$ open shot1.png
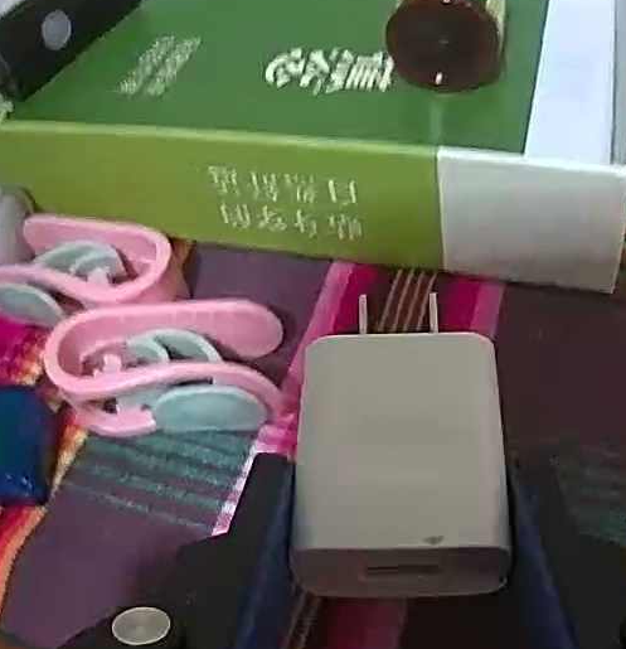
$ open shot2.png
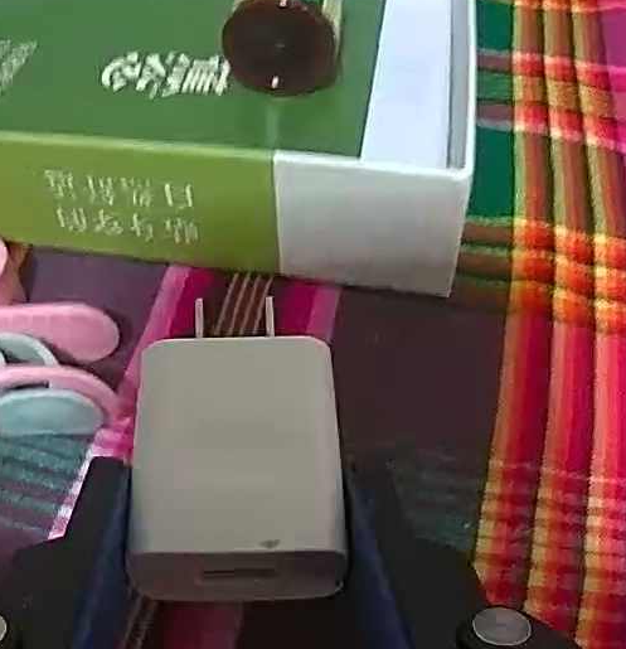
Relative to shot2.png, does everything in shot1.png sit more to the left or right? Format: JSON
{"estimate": "right"}
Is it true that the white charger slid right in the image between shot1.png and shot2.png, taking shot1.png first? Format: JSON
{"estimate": "no"}
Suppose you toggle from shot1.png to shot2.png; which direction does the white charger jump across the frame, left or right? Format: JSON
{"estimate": "left"}
